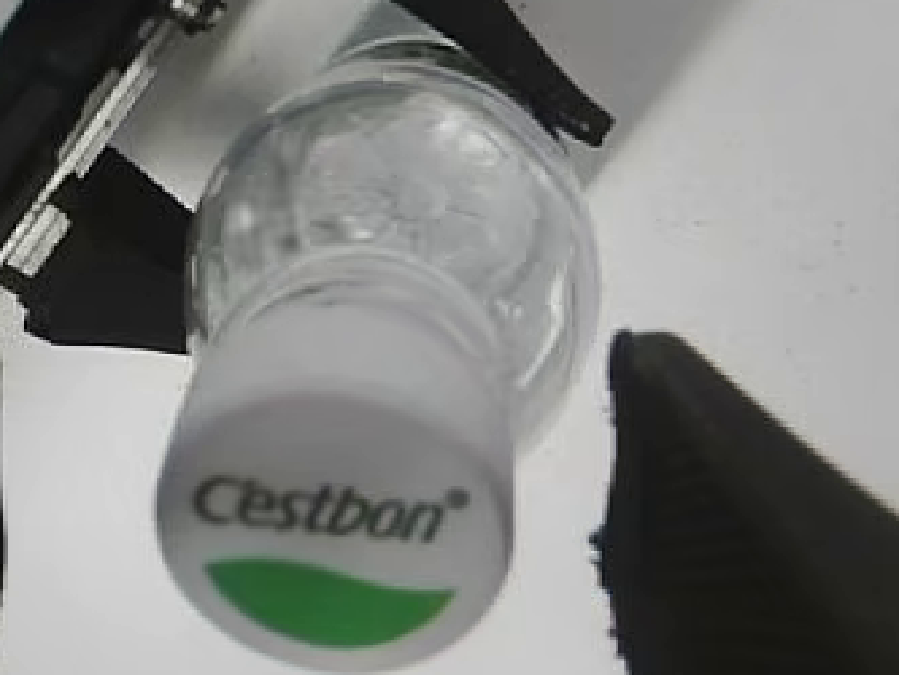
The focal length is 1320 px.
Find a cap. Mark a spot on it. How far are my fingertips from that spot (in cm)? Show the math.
Where the fingertips would meet: at (304, 446), depth ≈ 12.1 cm
Cap: at (330, 517), depth ≈ 11.3 cm
Ahead = object depth − fingertip depth = 11.3 − 12.1 = -0.8 cm
Right of the fingertips ≈ 0.2 cm
Down from the fingertips ≈ 0.4 cm
Total distance = √(ahead² + right² + down²) = √((-0.8)² + 0.2² + 0.4²) = 0.9 cm
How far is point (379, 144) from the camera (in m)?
0.176
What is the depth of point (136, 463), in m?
0.323
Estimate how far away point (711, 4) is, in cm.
27.4
